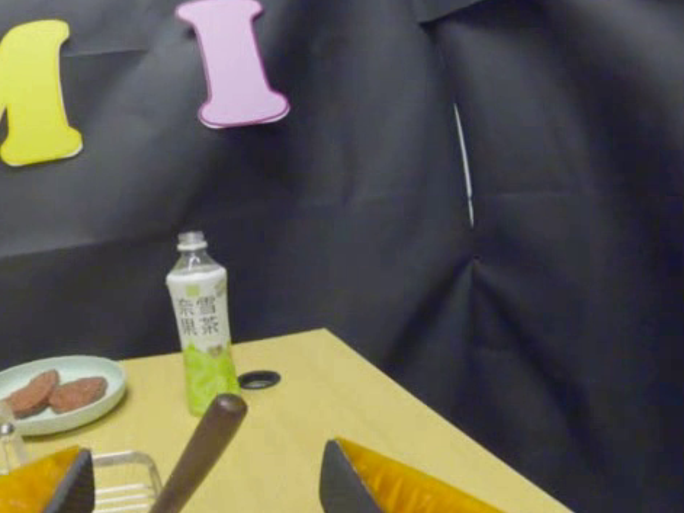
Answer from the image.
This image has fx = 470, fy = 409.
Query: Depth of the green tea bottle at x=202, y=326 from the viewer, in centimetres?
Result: 43.4 cm
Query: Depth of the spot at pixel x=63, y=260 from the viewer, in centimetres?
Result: 66.6 cm
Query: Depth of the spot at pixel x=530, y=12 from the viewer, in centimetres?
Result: 66.4 cm
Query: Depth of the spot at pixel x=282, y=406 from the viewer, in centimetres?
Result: 47.7 cm
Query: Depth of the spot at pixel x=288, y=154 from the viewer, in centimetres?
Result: 82.3 cm
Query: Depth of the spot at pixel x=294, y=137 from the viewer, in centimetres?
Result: 82.6 cm
